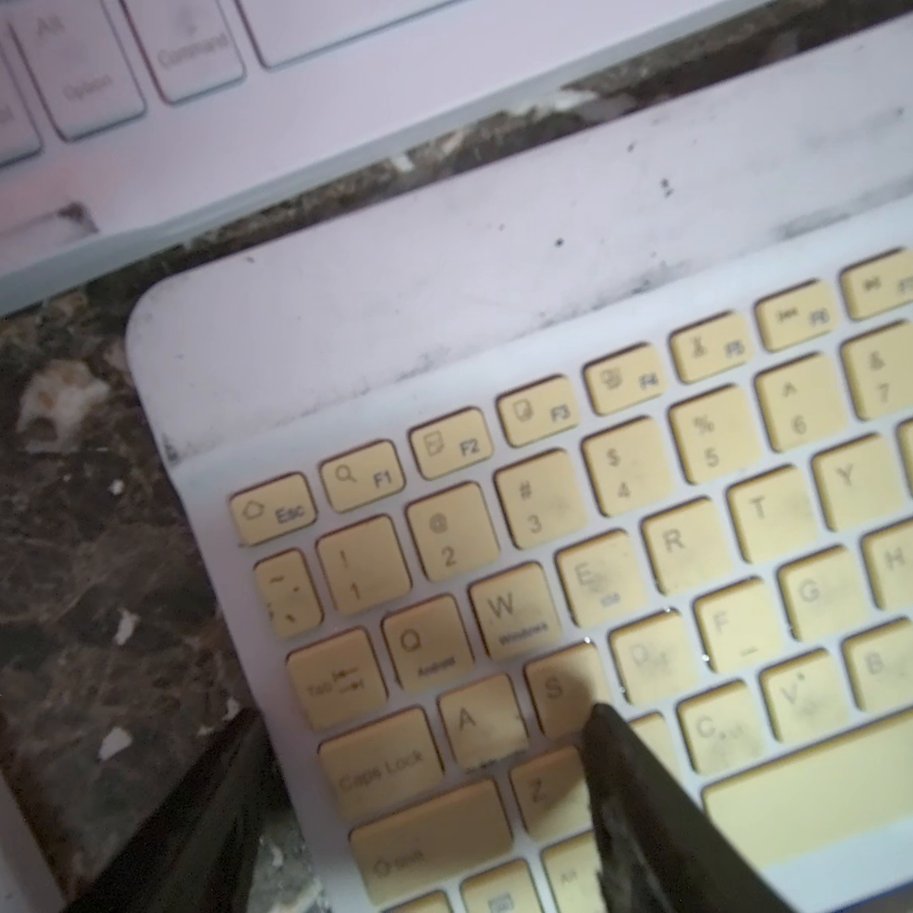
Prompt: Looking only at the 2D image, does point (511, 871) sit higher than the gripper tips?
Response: no

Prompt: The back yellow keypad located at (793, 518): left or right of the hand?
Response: right

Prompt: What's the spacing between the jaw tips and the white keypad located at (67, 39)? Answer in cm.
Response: 12.5 cm

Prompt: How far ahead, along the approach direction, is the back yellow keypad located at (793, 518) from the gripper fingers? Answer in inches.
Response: 0.6 in

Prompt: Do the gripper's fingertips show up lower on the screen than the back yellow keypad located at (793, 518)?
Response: yes

